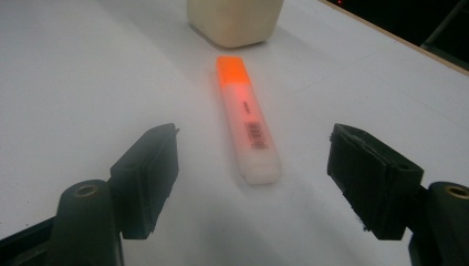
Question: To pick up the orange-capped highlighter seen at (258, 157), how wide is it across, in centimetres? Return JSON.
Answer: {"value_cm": 2}

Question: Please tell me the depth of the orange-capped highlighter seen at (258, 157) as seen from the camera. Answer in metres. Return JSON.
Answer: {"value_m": 0.14}

